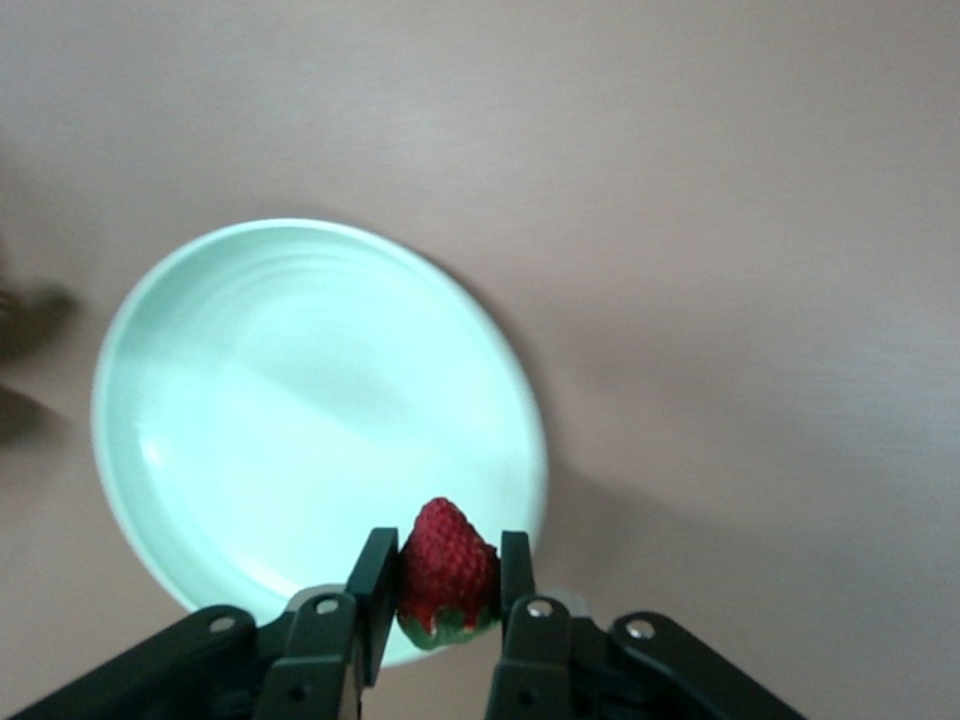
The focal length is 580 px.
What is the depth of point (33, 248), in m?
0.276
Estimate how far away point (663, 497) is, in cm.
24.7
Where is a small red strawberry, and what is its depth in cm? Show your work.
Position in the image: (446, 561)
Endpoints: (447, 500), (447, 644)
Span in the image = 644 − 500 = 144 px
True span ≈ 3.6 cm
Distance = focal length × true span / span in the image = 580 × 3.6 / 144 = 14.5 cm
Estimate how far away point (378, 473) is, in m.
0.262
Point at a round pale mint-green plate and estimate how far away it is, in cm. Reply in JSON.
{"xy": [225, 375], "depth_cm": 26.7}
